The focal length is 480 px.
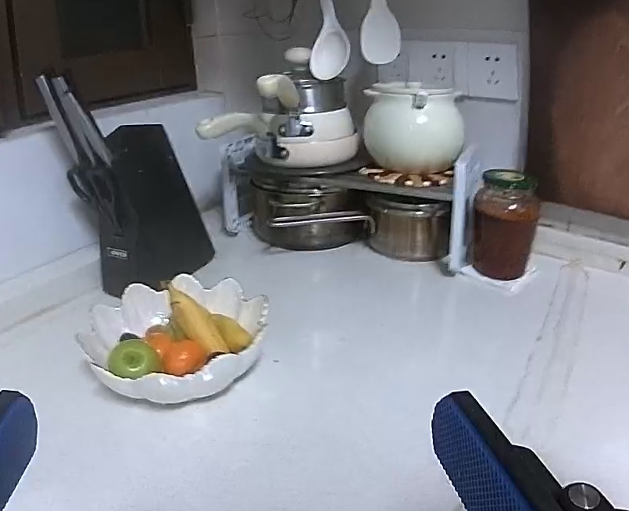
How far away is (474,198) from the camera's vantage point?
0.661m

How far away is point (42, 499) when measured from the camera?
0.309 meters

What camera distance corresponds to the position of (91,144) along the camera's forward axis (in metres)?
0.510

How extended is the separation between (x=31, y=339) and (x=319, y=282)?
39.8 centimetres

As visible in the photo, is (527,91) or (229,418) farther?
(527,91)

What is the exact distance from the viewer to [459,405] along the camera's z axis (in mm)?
102

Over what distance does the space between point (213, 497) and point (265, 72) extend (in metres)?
0.741

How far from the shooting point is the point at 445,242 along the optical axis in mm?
733

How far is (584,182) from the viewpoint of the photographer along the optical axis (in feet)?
2.135

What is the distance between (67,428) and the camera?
1.284ft

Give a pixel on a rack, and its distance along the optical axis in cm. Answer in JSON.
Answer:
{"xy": [460, 212], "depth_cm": 62.6}

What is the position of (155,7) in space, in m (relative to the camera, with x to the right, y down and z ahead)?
(-0.262, -0.436, 0.724)

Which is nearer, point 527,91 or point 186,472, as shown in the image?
point 186,472

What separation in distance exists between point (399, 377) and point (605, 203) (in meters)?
0.447

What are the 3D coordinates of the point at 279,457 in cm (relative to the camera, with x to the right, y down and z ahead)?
(-2.5, 16.9, 37.7)

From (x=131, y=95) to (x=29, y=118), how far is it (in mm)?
191

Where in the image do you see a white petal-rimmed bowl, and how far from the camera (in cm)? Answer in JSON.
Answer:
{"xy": [227, 373], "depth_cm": 42.7}

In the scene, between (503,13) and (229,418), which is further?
(503,13)

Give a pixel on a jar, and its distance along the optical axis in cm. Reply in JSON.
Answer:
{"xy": [506, 223], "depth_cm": 62.3}

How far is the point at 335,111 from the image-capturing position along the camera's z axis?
0.732 meters

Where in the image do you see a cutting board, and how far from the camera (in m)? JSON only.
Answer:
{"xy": [612, 90], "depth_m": 0.577}

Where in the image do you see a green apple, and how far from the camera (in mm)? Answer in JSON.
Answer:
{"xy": [131, 356], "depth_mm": 410}

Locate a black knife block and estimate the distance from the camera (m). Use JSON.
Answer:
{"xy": [155, 204], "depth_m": 0.604}
